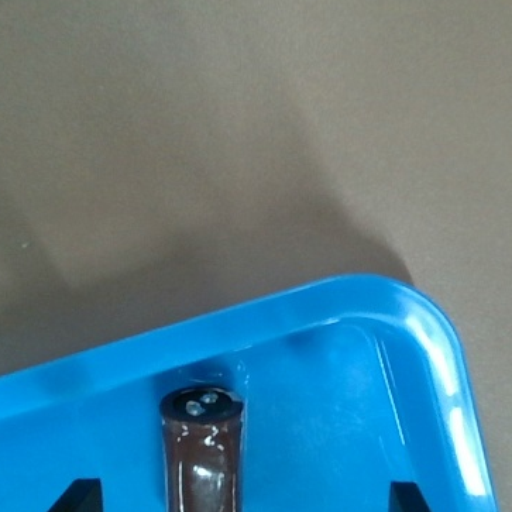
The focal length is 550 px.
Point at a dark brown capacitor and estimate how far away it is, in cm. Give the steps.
Location: (205, 480)
Edges: (167, 478), (240, 474)
Size in the image = sqrt((240 - 167)^2 + (478 - 474)^2) = 73 px
Actual size ≈ 2.6 cm
Depth = focal length * actual size / size in the image = 550 * 2.6 / 73 = 19.6 cm
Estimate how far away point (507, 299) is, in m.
0.201
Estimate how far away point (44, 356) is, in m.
0.206
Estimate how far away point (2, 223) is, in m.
0.190
